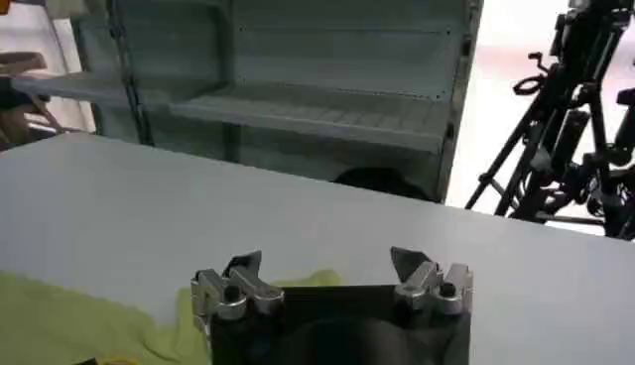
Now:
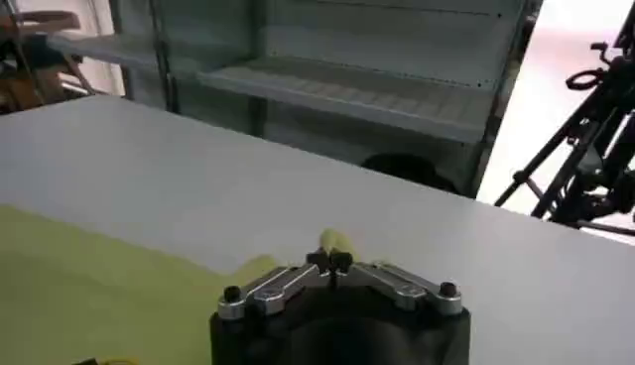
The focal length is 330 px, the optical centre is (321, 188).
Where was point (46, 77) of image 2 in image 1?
[11, 119]
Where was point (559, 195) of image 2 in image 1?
[519, 193]
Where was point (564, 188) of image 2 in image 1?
[522, 186]
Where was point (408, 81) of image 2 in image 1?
[372, 98]
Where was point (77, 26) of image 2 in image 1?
[43, 66]
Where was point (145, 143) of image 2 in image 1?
[121, 174]
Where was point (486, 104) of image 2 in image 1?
[445, 114]
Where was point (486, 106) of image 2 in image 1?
[445, 116]
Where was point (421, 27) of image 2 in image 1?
[379, 47]
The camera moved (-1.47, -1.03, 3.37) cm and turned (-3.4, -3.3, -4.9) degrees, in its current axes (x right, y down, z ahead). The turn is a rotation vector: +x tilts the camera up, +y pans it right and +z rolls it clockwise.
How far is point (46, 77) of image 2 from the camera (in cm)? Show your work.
Match in image 1: (11, 119)
Lens distortion: small
Corrected for the turn = (11, 119) rotated by (3.4, 3.3, 4.9) degrees = (48, 78)
Parallax in x = 48 - 46 = 2 px, too small to triangulate
Estimated depth ≈ 237.2 cm
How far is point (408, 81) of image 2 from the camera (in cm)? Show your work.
Match in image 1: (372, 98)
Lens distortion: small
Corrected for the turn = (372, 98) rotated by (3.4, 3.3, 4.9) degrees = (401, 81)
Parallax in x = 401 - 408 = -7 px, too small to triangulate
Estimated depth ≈ 106.7 cm
